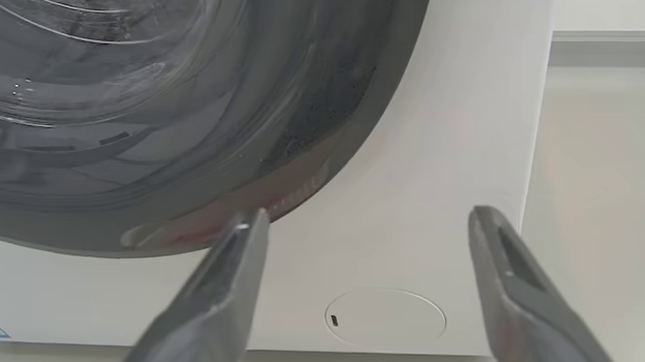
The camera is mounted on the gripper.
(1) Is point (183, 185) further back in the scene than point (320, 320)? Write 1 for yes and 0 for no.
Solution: 0
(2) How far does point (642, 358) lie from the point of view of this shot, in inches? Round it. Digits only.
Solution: 19
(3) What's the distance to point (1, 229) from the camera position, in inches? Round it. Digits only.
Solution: 16
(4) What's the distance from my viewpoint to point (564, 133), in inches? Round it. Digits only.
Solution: 32
